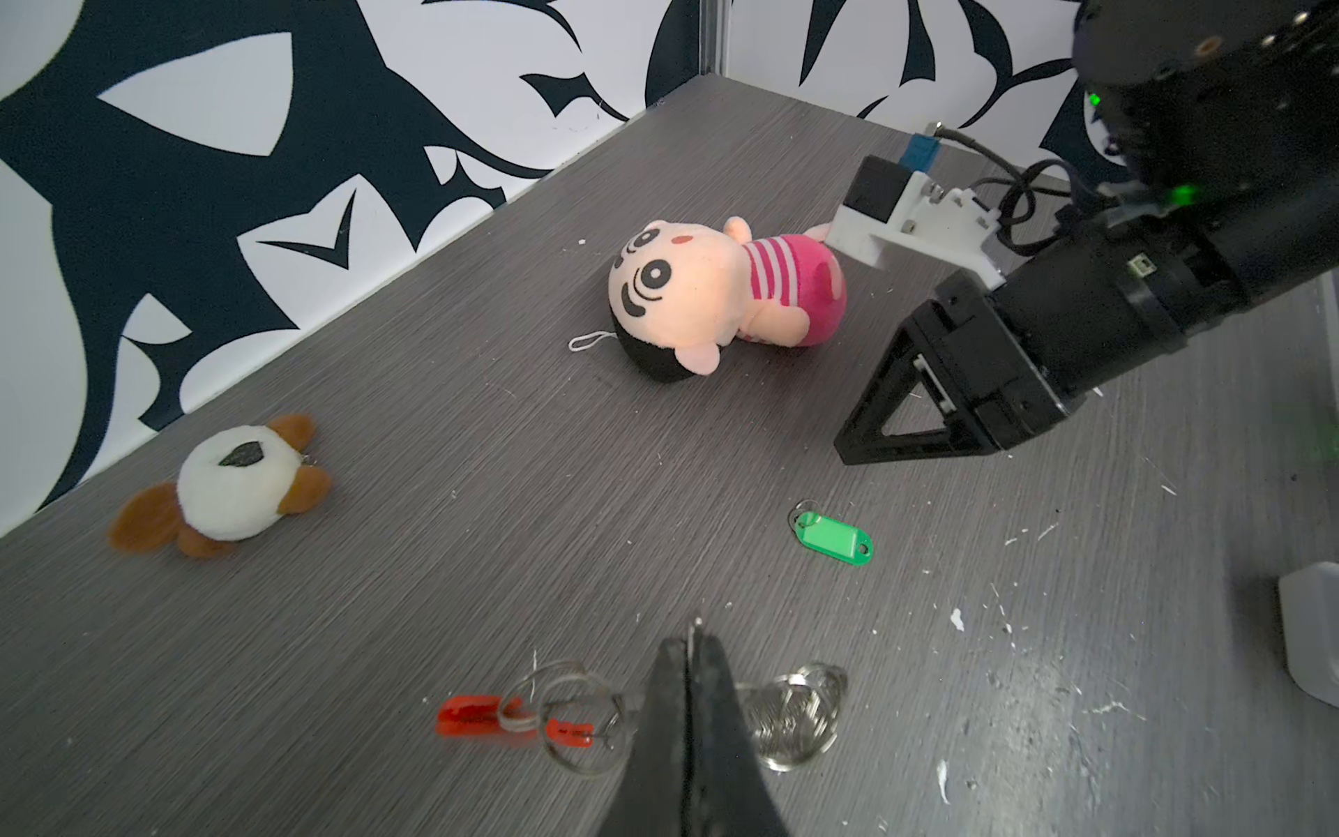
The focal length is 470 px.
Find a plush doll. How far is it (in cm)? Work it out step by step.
Position in the image: (244, 480)
Endpoints: (194, 449), (240, 539)
Apparent size = √((240 - 194)² + (539 - 449)²) = 101 px
Physical size ≈ 6.4 cm
Depth = focal length · physical size / apparent size = 470 · 6.4 / 101 = 29.8 cm
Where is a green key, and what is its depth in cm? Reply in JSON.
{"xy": [830, 536], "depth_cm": 29.8}
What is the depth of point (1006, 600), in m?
0.279
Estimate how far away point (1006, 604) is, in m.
0.279
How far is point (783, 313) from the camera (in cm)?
33.5
